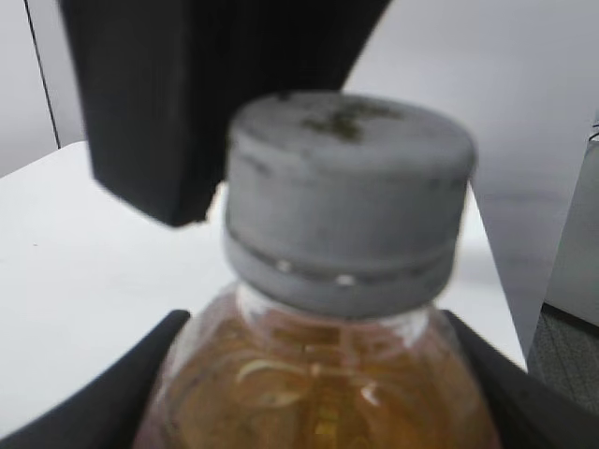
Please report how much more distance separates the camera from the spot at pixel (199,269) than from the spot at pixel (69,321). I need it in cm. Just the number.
5.7
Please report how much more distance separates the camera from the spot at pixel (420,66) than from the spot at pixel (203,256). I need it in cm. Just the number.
18.9
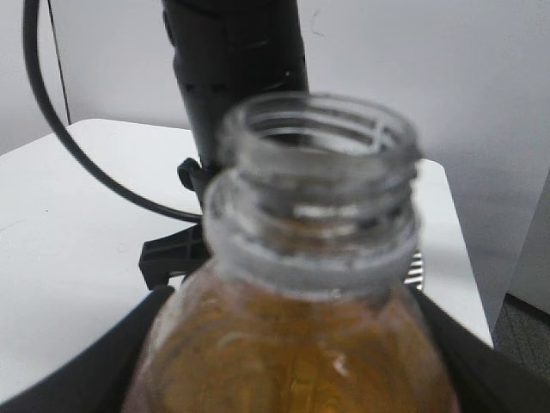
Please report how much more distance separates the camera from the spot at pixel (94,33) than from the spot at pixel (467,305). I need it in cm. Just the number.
29.8
